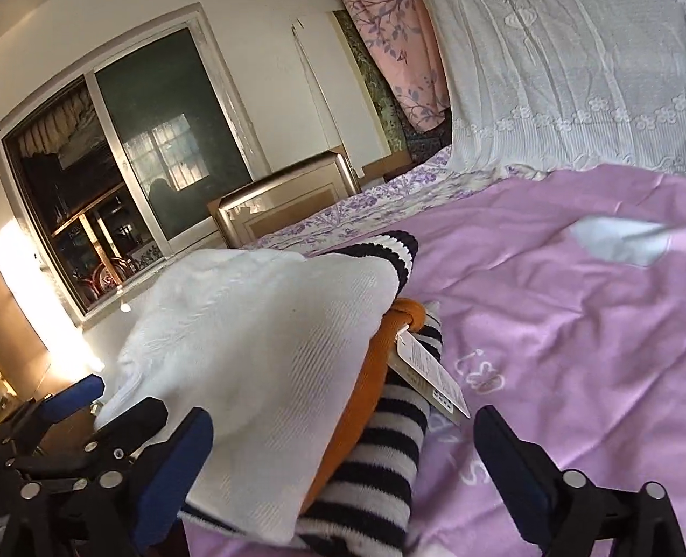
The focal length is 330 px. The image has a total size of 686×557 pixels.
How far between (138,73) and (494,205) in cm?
159.7

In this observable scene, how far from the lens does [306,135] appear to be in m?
1.437

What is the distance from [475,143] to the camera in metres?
0.825

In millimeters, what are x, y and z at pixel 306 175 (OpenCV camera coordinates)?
(-163, -464, 1425)

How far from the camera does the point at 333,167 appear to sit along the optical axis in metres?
1.446

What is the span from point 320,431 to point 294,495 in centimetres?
3.3

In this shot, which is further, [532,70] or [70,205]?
[70,205]

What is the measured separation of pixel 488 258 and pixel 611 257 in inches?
6.93

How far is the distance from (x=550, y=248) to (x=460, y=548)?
14.76 inches

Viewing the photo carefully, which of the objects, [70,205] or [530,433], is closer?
[530,433]

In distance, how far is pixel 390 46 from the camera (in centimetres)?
118.6

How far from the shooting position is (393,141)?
1555mm

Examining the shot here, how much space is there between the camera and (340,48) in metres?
1.312

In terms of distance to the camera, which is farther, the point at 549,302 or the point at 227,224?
the point at 227,224

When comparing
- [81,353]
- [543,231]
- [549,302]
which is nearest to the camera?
[549,302]

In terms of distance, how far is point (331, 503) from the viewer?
159 mm

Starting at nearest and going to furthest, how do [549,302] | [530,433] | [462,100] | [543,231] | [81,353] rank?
[530,433], [549,302], [543,231], [462,100], [81,353]

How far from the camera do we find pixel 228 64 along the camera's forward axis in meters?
1.210

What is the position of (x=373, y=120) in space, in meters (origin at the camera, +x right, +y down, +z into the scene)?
(0.148, -0.781, 1.492)

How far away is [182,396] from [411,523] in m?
0.164

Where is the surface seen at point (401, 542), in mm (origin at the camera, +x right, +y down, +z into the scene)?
(35, 154, 147)

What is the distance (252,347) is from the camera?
18.1cm

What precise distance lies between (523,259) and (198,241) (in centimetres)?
141.0
